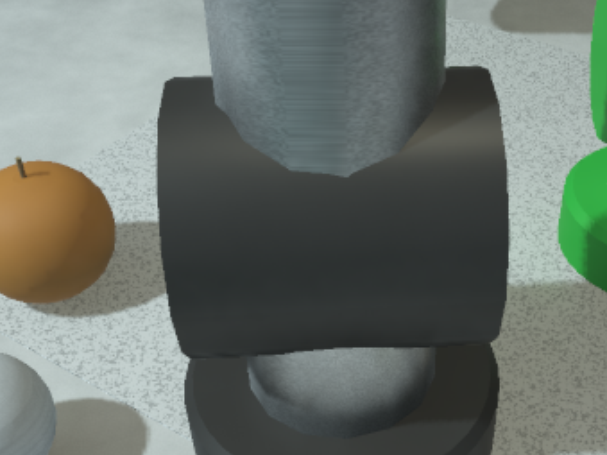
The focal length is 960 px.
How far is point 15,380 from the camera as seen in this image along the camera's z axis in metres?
0.372

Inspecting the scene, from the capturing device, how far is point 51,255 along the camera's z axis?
443 mm

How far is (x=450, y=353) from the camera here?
1.274 feet

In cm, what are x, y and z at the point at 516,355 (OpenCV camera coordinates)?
(9.8, 5.8, 43.3)

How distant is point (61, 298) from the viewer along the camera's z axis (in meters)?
0.464

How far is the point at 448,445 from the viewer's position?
35.1 centimetres

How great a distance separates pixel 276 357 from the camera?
13.49 inches

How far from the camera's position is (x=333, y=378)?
0.338m

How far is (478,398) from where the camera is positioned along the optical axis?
36.8cm

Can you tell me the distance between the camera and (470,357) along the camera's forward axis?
0.386 m
